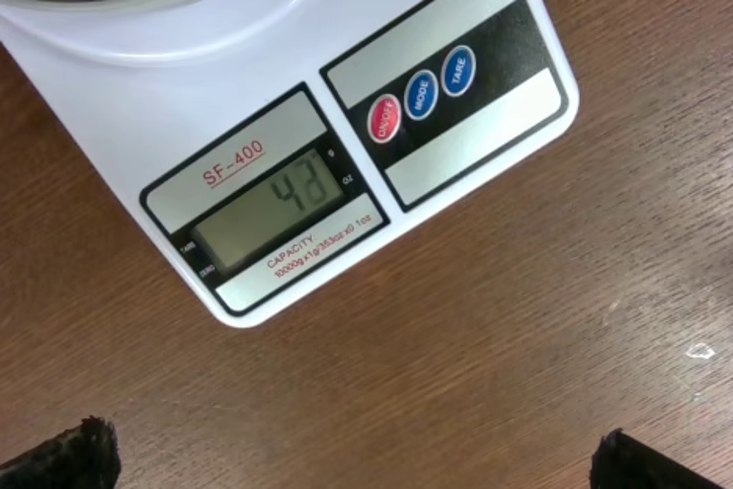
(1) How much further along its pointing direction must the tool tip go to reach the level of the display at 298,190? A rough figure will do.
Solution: 0.10 m.
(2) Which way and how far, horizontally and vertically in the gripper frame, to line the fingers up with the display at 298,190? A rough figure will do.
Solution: Left by 0.02 m, up by 0.02 m.
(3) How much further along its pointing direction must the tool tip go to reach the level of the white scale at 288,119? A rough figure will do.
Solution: 0.10 m.
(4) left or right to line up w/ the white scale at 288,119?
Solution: Left.
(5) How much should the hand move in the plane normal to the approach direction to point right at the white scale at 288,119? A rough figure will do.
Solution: Left by 0.02 m, up by 0.04 m.
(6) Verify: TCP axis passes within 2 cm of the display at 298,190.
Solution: No.
